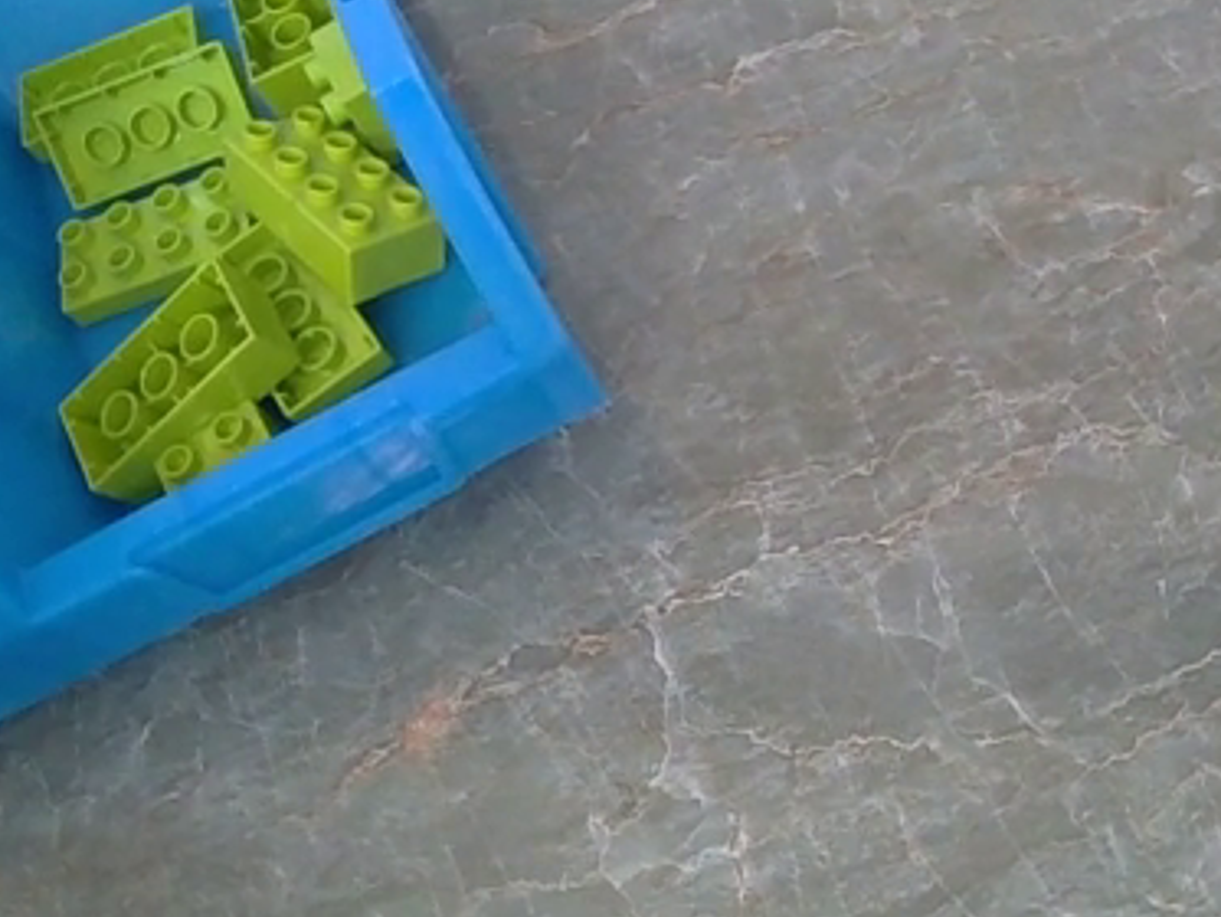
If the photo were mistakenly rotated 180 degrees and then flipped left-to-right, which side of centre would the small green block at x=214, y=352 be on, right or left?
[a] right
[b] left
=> b
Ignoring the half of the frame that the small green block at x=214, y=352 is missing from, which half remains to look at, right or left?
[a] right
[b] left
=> b
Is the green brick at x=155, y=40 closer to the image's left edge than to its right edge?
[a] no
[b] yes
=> b
